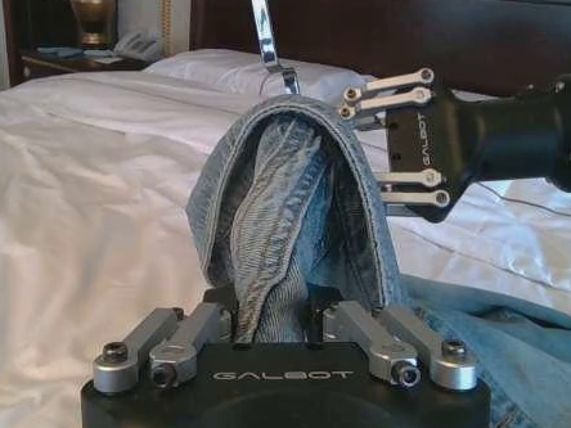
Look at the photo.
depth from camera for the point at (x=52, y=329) About 0.53 m.
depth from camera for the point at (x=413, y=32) About 1.80 m.
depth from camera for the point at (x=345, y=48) About 1.95 m.
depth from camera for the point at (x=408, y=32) About 1.81 m.
